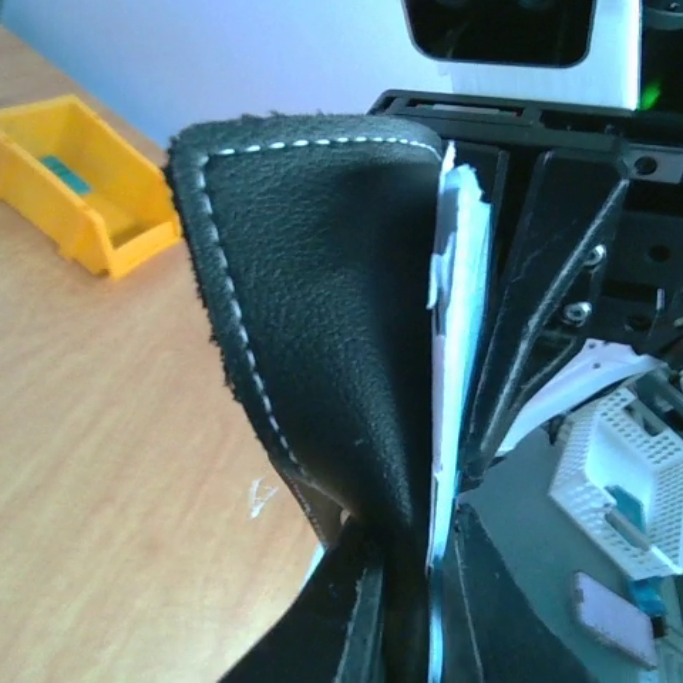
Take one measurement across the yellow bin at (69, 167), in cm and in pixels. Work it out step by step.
Real size ≈ 13.1 cm
Edge pixels: (37, 223), (115, 132)
Apparent size = √((115 − 37)² + (223 − 132)²) = 120 px
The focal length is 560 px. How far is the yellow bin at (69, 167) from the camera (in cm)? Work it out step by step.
Depth = focal length × real size ÷ apparent size = 560 × 13.1 ÷ 120 = 61.1 cm
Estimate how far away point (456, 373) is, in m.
0.079
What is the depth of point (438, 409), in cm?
7.7
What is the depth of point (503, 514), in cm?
76.2
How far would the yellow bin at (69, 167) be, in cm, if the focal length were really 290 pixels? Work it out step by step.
Depth = focal length × real size ÷ apparent size = 290 × 13.1 ÷ 120 = 31.7 cm
